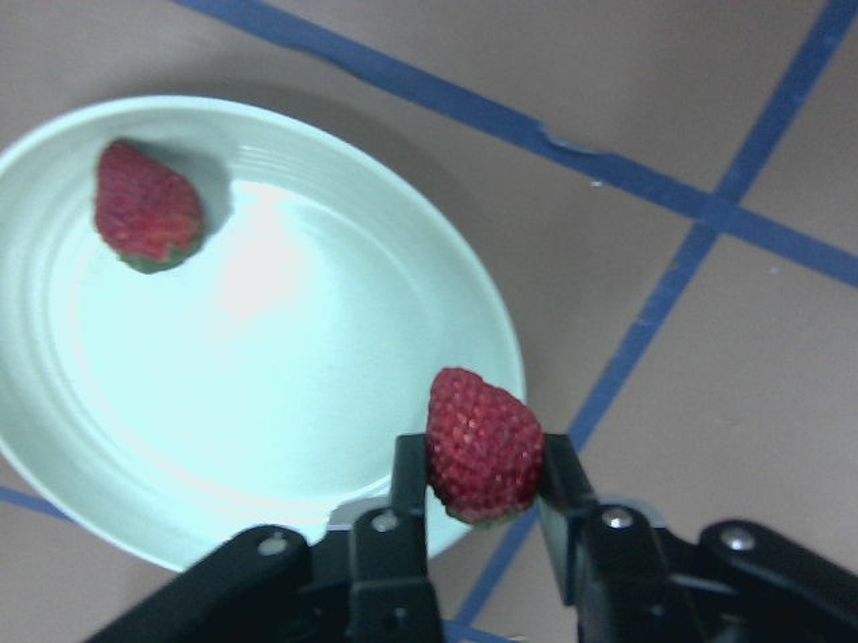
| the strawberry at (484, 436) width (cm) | 3 |
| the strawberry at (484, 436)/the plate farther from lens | plate |
